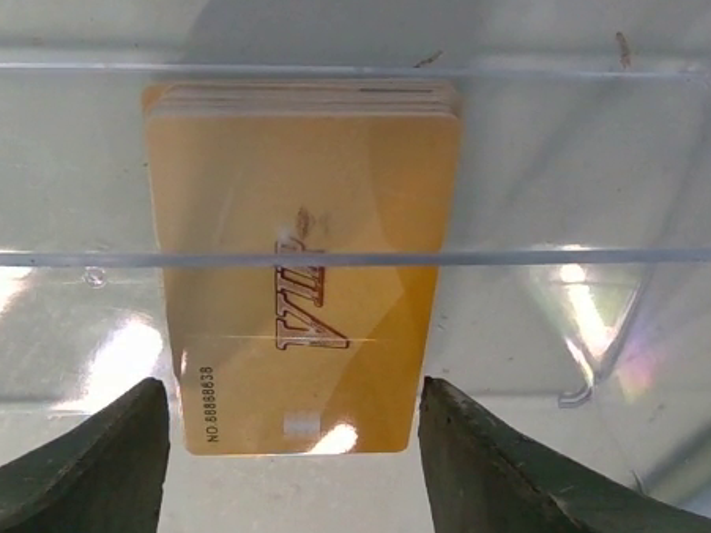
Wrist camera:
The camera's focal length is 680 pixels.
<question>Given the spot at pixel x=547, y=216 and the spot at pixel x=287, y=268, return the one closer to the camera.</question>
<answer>spot at pixel x=287, y=268</answer>
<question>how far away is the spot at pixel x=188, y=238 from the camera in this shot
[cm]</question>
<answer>12.3</answer>
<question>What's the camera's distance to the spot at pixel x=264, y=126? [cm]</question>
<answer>11.3</answer>
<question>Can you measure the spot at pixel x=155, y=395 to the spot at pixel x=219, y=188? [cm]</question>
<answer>4.3</answer>
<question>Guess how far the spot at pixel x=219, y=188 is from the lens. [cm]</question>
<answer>11.9</answer>
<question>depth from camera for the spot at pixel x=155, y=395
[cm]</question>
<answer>12.8</answer>
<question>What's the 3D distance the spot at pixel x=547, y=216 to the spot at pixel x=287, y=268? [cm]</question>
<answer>6.2</answer>
